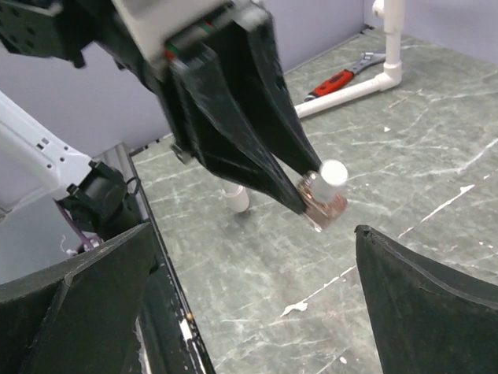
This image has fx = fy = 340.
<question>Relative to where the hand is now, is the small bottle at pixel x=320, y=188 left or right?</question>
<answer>right</answer>
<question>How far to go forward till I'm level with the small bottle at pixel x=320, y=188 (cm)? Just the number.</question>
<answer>4.7</answer>
